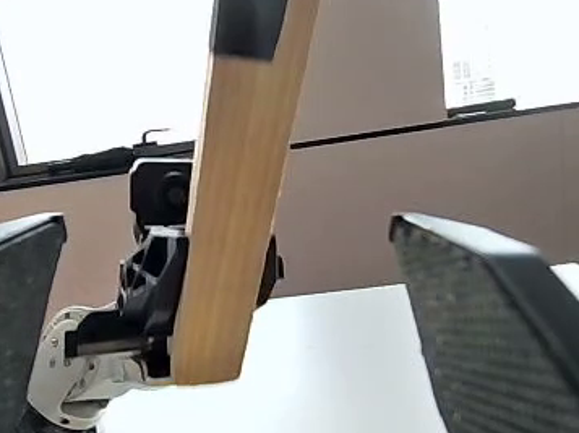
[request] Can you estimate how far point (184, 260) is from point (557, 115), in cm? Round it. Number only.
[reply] 158
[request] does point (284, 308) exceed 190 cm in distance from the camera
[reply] no
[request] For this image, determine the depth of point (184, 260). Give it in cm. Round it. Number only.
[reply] 18
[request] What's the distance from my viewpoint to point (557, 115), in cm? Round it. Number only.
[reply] 151
